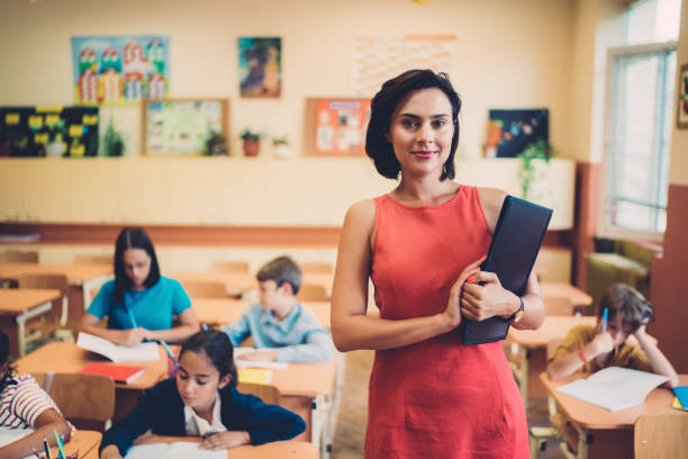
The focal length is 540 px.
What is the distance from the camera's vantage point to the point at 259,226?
6418 mm

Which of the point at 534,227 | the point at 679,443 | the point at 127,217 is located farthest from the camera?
the point at 127,217

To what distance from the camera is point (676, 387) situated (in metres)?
2.42

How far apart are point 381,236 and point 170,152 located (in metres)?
5.75

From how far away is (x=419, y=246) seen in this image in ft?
3.41

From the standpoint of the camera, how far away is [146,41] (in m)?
6.30

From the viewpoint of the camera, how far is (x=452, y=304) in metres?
0.96

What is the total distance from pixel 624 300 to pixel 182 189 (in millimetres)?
4716

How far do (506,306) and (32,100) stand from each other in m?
7.00

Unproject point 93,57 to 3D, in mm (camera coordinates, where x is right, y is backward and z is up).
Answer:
(-2927, -6371, 2006)

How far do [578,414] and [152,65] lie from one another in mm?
5844

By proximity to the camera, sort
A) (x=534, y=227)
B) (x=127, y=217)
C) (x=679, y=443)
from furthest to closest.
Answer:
(x=127, y=217) → (x=679, y=443) → (x=534, y=227)

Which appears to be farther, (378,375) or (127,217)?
(127,217)

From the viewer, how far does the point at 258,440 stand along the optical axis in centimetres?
190

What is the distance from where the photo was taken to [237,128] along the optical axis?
6.34 metres

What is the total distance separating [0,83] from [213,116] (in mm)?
2669

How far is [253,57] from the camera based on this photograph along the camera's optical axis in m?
6.21

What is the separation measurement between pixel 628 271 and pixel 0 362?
4.29m

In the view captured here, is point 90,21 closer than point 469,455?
No

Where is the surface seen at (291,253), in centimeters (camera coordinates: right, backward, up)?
(-58, -604, -27)

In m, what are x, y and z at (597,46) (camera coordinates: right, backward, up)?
(2.51, -5.39, 1.81)

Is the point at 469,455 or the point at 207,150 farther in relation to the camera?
the point at 207,150

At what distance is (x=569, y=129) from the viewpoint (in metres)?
6.07
